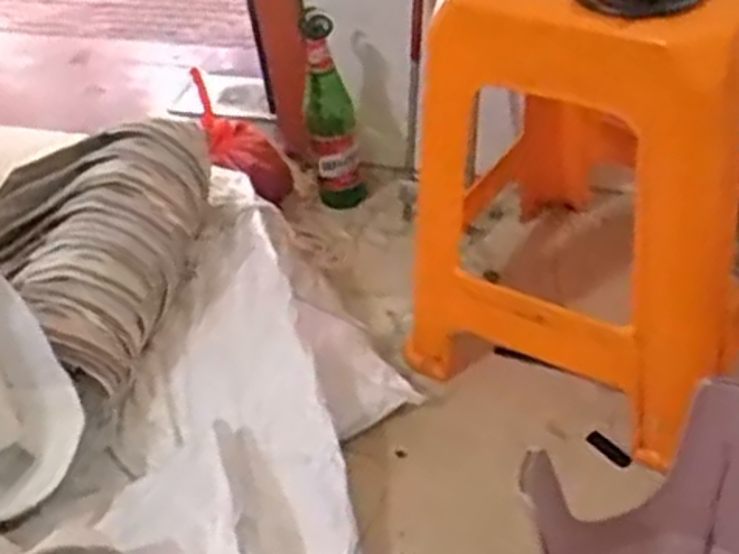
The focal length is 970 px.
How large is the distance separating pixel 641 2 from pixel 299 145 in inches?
32.24

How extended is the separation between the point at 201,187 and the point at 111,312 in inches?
9.40

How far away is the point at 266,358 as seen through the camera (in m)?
1.108

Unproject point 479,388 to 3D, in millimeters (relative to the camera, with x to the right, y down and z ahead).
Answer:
(134, 135, 1177)

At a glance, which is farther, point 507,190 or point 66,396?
point 507,190

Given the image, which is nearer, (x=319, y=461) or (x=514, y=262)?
(x=319, y=461)

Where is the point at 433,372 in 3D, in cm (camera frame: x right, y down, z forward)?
(8.0, 11.9, 120.9)

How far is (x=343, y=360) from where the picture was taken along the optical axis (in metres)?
1.174

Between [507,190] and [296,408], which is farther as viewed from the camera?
[507,190]

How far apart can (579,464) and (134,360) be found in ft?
1.688

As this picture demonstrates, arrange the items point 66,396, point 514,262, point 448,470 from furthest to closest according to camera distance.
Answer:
1. point 514,262
2. point 448,470
3. point 66,396

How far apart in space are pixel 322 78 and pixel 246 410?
0.527m

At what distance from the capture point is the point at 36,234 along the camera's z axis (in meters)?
1.110

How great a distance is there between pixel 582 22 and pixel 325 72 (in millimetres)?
562

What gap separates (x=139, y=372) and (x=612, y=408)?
1.795 ft

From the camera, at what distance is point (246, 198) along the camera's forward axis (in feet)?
4.327

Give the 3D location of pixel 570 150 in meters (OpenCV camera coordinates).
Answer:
(0.297, -0.187, 1.430)

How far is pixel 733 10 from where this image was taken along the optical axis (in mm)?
846

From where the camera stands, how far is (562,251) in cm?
135.6

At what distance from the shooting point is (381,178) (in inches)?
60.37

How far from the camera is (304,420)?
41.40 inches

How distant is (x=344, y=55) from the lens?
4.605 ft

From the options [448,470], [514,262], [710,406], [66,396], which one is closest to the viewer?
[710,406]
